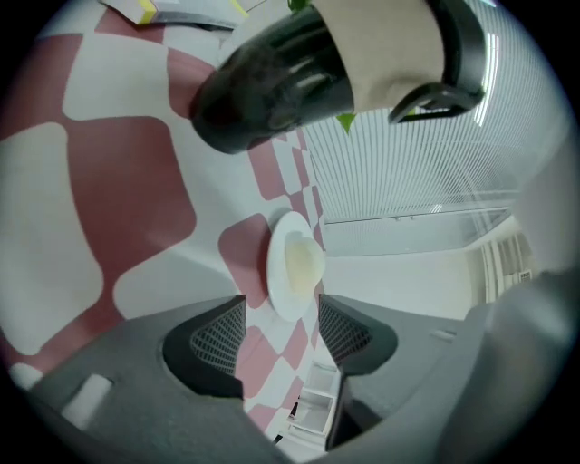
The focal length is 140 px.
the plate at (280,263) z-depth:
0.16 m
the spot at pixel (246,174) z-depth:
0.13 m
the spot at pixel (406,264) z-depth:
1.53 m
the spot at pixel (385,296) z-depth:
1.57 m
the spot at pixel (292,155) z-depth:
0.24 m
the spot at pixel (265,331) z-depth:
0.13 m
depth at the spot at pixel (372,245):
1.36 m
